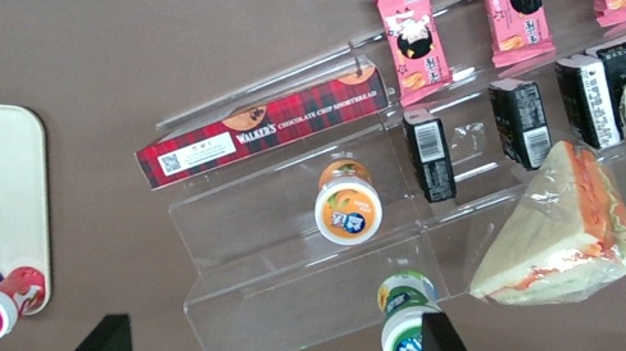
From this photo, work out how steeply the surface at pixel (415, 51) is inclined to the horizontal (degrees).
3
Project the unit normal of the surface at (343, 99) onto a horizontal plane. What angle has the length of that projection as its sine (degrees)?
2
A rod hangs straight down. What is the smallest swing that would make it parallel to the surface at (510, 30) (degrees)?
86
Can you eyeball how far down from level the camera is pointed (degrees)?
75
